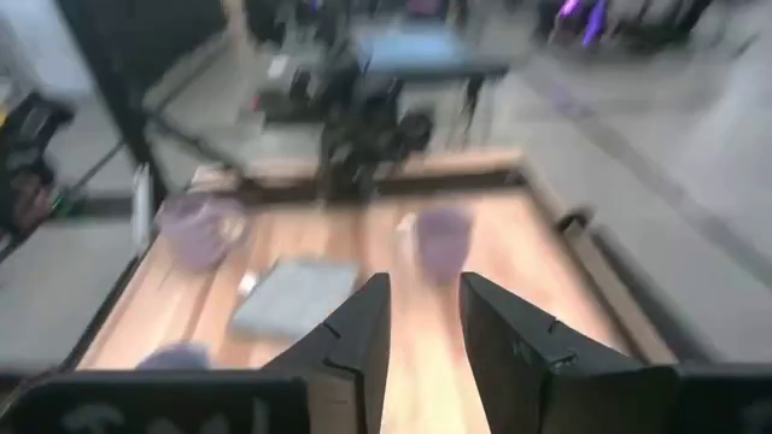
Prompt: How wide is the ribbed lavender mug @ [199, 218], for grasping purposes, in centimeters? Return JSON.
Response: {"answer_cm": 11.7}

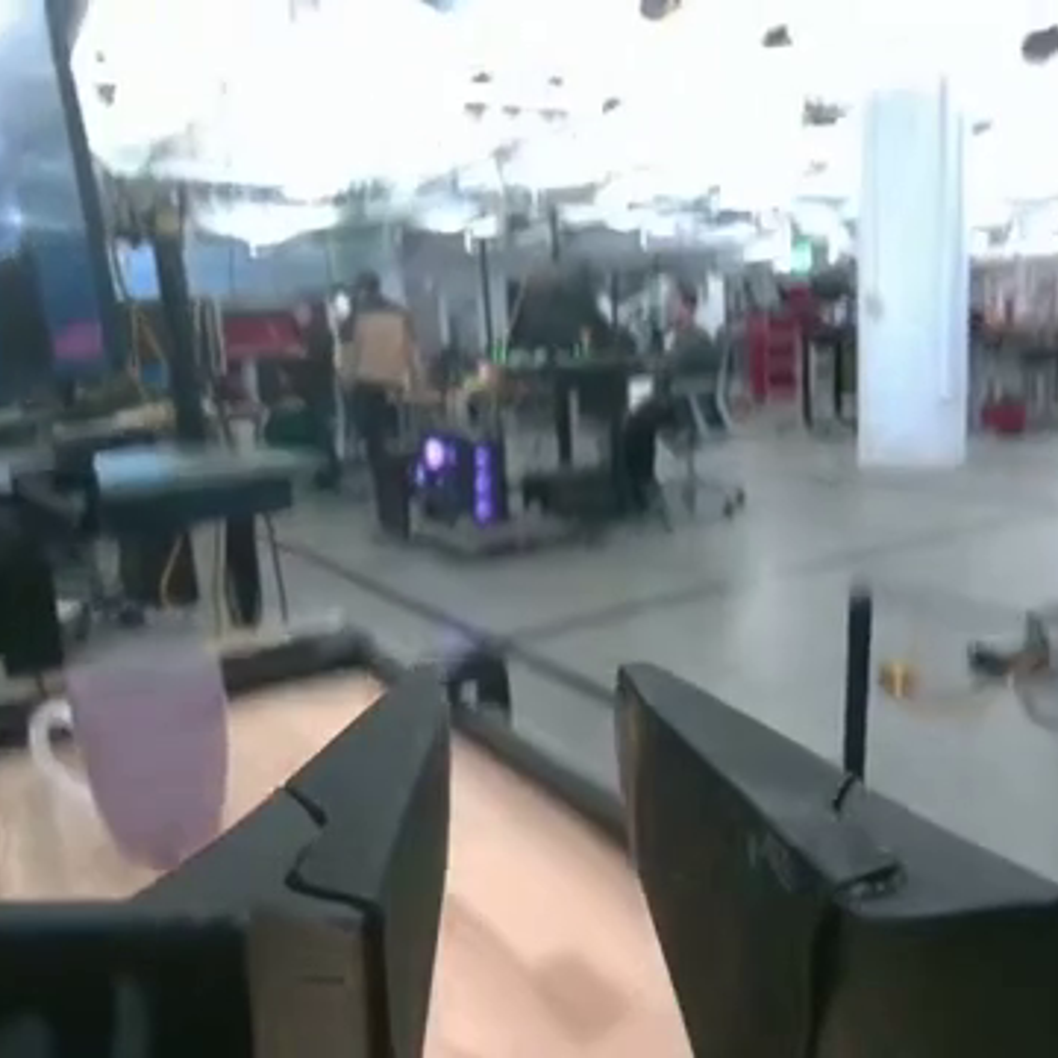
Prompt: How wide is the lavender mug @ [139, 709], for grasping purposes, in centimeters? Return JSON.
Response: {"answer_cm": 11.5}

